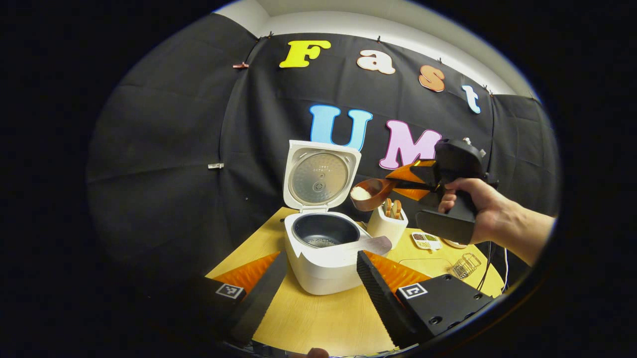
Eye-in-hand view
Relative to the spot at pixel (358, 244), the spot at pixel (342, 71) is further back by 355 millimeters.
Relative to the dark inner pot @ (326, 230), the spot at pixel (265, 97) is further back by 195 millimeters.
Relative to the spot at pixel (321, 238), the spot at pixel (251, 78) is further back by 161 millimeters.
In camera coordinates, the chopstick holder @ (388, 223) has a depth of 535 millimeters.
